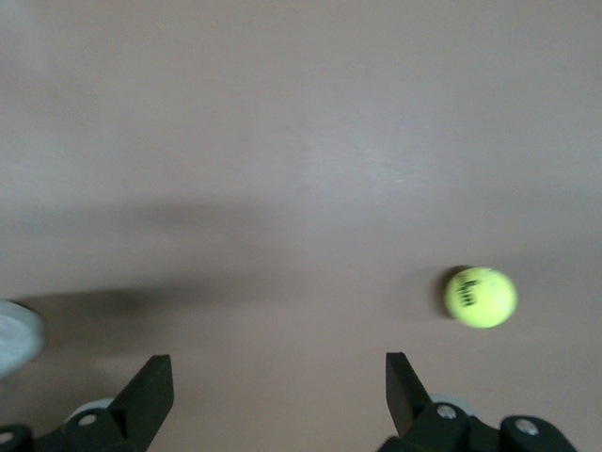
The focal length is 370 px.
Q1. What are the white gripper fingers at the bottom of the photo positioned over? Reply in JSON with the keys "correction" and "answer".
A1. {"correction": "The gripper fingers are black, not white.", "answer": "a plain greyish-beige surface"}

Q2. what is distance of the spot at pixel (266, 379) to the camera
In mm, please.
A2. 432mm

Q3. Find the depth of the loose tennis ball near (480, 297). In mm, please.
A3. 387mm

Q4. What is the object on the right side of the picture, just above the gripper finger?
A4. A tennis ball

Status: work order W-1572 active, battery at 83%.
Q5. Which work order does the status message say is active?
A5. The active work order is W-1572.

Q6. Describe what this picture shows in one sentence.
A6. A bright yellow-green tennis ball rests on a plain, slightly shiny greyish-beige surface, with two black gripper fingers at the bottom and part of a pale rounded object at the left edge.

